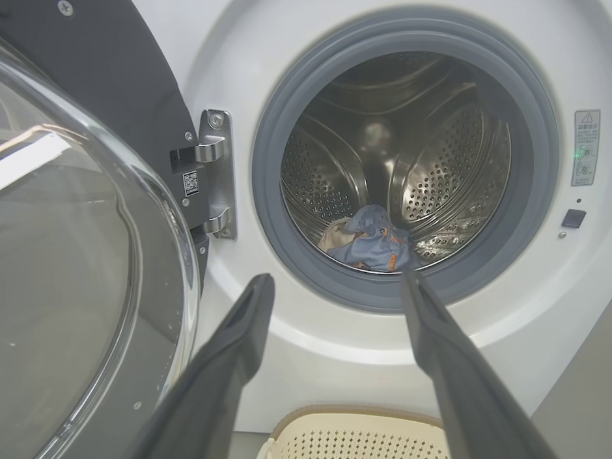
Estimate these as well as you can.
camera-to-pixel <10, 314> distance:
6.9 inches.
measured depth of pixel <489, 333>:
15.3 inches.
pixel <213, 111> z-depth:
11.6 inches.
z offset pixel <455, 165> from pixel <336, 331>:
6.4 inches.
pixel <387, 176> camera distance:
24.3 inches.
pixel <25, 58> depth from viewpoint:
6.1 inches.
pixel <387, 176> to pixel <25, 58> straight line:
21.5 inches.
